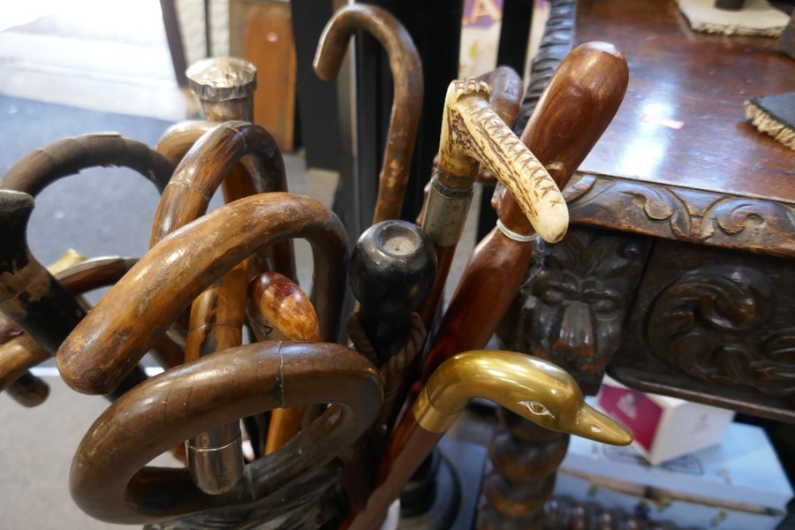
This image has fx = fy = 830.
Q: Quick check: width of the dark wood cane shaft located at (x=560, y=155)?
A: Approx. 2.9cm.
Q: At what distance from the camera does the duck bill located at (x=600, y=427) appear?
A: Approx. 41.9cm.
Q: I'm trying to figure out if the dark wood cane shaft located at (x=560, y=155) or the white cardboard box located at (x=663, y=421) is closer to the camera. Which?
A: The dark wood cane shaft.
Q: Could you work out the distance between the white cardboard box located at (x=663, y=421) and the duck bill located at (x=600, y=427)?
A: Approx. 46.3cm.
